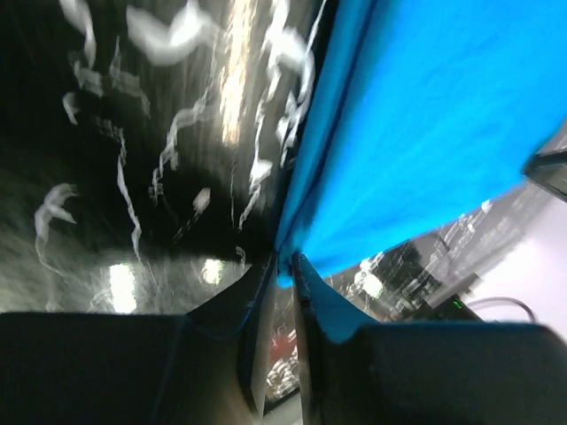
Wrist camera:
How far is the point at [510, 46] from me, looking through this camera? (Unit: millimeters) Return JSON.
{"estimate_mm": 137}
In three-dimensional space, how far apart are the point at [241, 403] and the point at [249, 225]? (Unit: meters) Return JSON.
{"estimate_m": 0.062}
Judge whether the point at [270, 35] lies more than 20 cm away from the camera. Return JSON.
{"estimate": false}
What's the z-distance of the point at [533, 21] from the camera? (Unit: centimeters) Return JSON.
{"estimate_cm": 13.4}
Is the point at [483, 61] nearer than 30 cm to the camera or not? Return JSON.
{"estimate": true}
